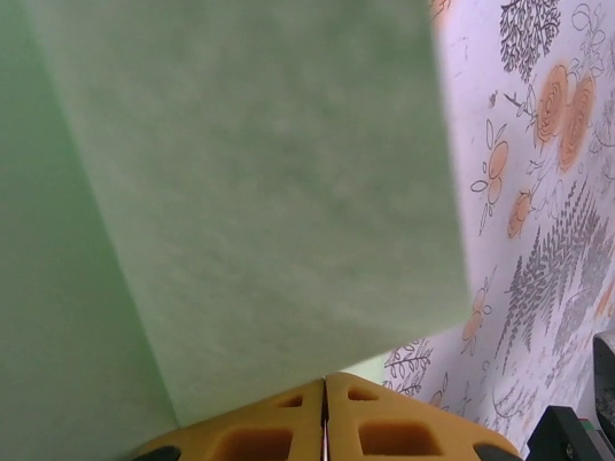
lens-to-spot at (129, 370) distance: 6.0 centimetres
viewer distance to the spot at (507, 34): 11.4 centimetres
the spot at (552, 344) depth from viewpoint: 30.0 centimetres
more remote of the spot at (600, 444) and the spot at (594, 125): the spot at (594, 125)
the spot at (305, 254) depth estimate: 6.7 centimetres
